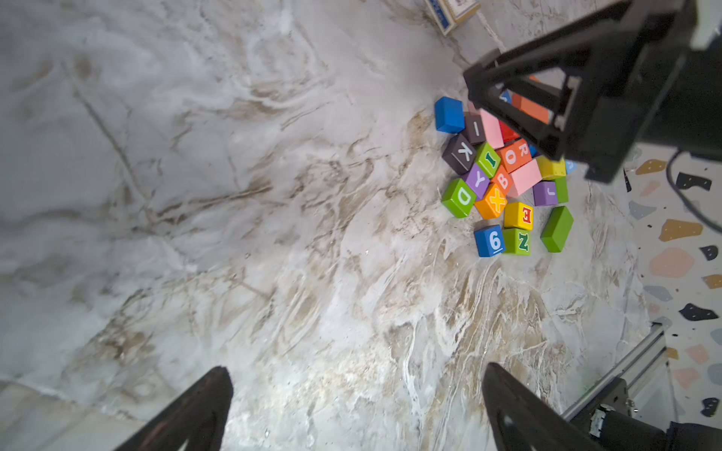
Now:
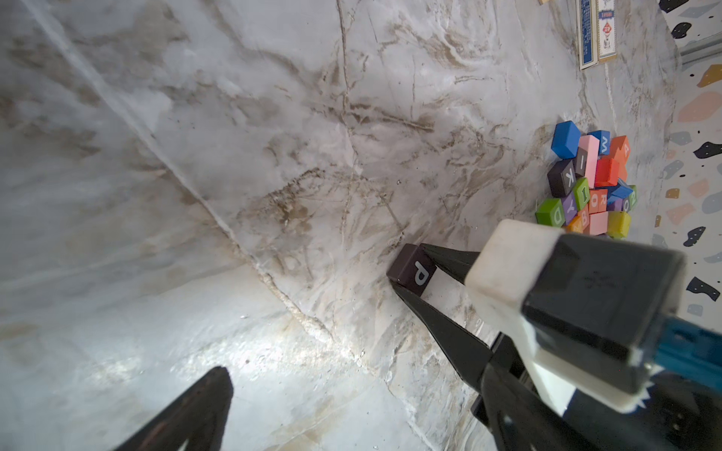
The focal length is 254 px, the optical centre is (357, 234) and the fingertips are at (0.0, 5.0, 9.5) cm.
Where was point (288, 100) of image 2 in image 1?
[80, 245]
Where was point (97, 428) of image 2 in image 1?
out of view
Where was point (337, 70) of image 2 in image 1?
[128, 189]
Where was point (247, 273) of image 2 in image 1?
[95, 421]
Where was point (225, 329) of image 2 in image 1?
out of view
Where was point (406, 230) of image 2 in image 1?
[275, 295]
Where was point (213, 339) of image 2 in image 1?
out of view
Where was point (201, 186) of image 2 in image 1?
[9, 368]
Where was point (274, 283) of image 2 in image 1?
[130, 416]
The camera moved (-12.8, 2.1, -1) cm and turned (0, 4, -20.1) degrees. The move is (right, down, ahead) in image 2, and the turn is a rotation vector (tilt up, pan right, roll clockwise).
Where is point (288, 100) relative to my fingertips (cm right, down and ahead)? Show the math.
Match in image 1: (80, 245)
Lens distortion: small
Without the rotation = (80, 245) rotated by (0, -4, 20.1) degrees = (53, 139)
Shift in x = 53 - 288 = -235 px
Pixels from centre = 53 - 357 = -304 px
Depth = (focal length * move right - pixels from centre * move ahead) / shift = (254 * (-12.8) - (-304) * (-1)) / (-235) = (-3251.2 - 304) / (-235) = -3555.2 / (-235) = 15.1 cm
Right of the camera: about -4.1 cm
Down from the camera: about -7.4 cm
Offset = (right, down, depth) - fingertips = (-4.1, -7.4, 15.1) - (0.0, 5.0, 9.5) = (-4.1, -12.4, 5.6) cm
If I closed now, would that point be between the fingertips? no
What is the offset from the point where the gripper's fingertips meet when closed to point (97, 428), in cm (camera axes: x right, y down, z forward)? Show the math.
Match in image 1: out of view, so can't triangulate
Estimated depth: about 12.0 cm
Right of the camera: about -12.3 cm
Down from the camera: about 8.6 cm
Offset = (right, down, depth) - fingertips = (-12.3, 8.6, 12.0) - (0.0, 5.0, 9.5) = (-12.3, 3.6, 2.5) cm
If I closed now, would that point be between the fingertips? no
